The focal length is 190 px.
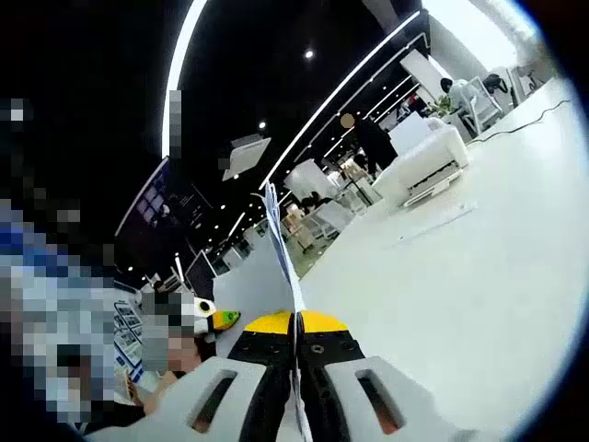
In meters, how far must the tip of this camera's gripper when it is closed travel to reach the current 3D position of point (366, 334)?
0.23

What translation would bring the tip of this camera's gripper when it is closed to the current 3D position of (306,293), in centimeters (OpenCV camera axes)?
(3.1, 19.5, 54.1)

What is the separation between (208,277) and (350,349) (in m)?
0.90

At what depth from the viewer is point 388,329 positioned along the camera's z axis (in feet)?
0.83

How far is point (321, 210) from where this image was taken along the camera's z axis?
1.81 m

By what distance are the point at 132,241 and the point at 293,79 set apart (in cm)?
321.6

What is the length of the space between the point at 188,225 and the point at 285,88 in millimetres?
3010

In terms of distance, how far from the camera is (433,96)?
318.8 cm

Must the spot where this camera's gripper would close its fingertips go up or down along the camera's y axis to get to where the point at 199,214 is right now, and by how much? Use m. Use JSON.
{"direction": "up", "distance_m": 0.101}

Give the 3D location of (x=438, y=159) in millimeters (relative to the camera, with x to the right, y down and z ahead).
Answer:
(522, -233, 536)

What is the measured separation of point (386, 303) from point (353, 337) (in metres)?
0.09

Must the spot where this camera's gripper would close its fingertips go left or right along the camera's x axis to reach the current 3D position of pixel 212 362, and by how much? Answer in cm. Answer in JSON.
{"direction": "left", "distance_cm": 4.0}

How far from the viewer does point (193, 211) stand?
81.4cm

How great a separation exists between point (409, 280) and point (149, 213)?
3.518ft

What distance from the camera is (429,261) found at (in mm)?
314

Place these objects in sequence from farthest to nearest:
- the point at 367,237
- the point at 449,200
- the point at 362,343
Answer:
the point at 367,237, the point at 449,200, the point at 362,343

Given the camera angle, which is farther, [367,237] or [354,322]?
[367,237]

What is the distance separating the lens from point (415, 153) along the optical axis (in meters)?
0.58

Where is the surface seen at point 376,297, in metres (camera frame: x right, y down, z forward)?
(0.169, 0.153, 0.357)

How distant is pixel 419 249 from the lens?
1.249 feet

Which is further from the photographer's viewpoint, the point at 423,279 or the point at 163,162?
the point at 163,162

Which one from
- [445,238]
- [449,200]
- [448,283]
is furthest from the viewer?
[449,200]

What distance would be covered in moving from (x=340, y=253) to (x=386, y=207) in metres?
0.33

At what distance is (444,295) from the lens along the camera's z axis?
0.21 meters

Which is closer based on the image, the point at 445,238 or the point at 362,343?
the point at 362,343

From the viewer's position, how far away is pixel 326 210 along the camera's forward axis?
6.046ft

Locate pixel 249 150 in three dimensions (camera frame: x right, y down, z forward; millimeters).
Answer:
(-814, -1321, 3261)
